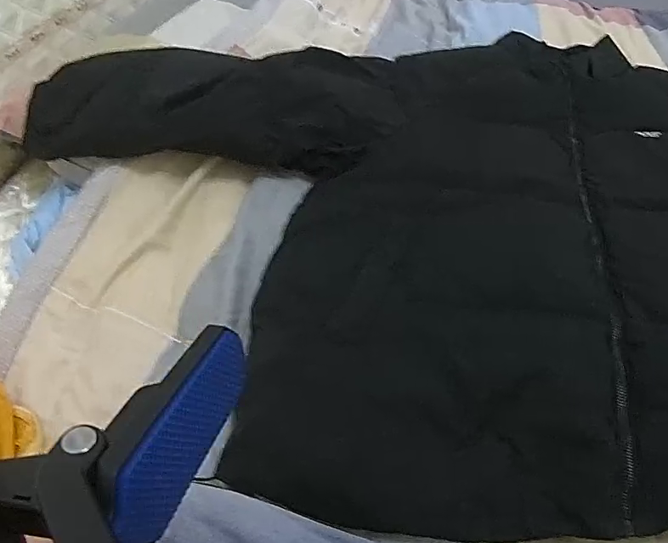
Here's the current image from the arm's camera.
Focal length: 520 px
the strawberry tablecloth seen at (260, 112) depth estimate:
Not in the image.
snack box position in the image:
Not in view.
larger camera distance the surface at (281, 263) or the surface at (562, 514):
The surface at (281, 263).
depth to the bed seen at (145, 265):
52 cm.
